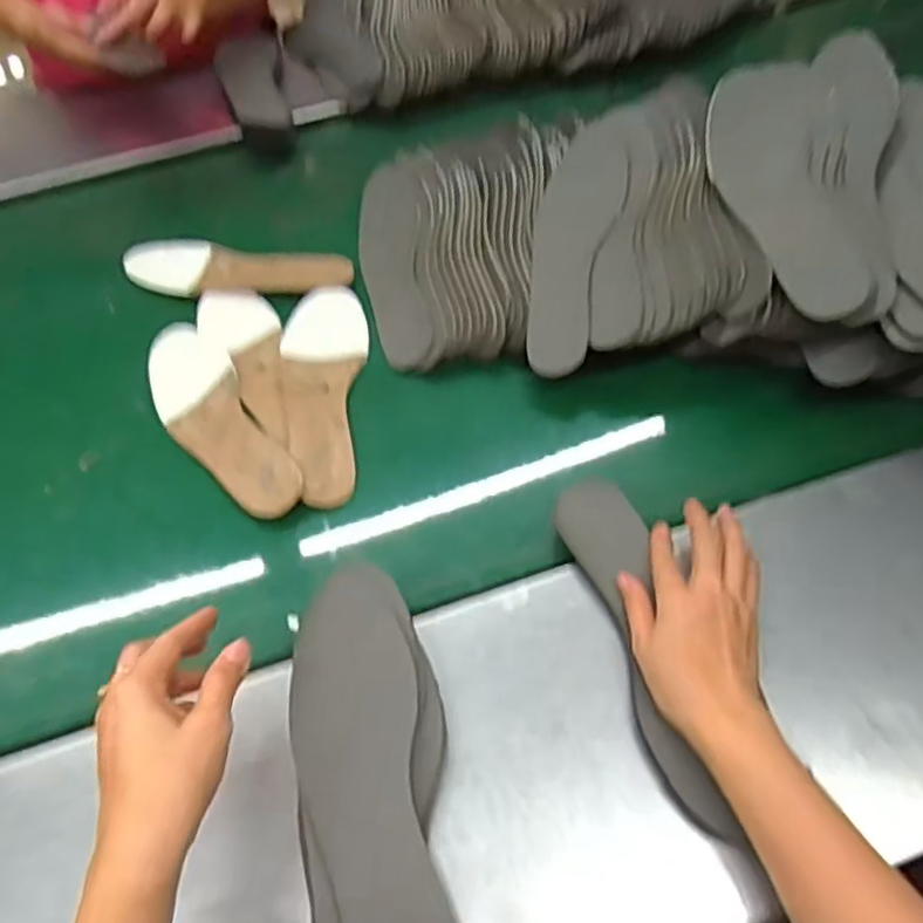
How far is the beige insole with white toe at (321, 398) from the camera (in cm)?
70.9
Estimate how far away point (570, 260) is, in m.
0.704
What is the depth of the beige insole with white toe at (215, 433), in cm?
69.5
